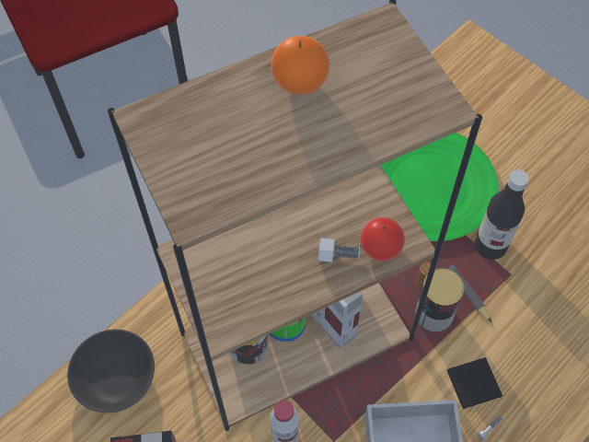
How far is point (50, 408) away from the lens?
1.418 m

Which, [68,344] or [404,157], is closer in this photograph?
[404,157]

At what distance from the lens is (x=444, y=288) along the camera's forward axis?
138.5cm

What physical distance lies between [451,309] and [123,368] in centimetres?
55.8

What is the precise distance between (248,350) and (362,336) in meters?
0.208

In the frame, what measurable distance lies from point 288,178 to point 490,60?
3.372ft

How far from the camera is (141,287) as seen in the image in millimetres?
2507

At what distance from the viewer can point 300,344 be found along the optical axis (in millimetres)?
1457

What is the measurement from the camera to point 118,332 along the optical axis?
56.59 inches

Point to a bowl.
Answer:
[110,371]

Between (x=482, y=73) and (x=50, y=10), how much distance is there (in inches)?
51.32

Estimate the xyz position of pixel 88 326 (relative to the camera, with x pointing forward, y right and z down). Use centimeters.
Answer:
(244.9, -58.9, 30.2)

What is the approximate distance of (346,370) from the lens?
144.6 cm

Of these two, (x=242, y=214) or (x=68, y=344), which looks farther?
(x=68, y=344)

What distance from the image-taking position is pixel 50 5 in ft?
7.988

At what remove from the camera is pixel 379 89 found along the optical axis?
3.051 ft

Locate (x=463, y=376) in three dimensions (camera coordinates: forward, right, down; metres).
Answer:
(1.434, 0.283, 0.260)

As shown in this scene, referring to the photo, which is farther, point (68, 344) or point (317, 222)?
point (68, 344)
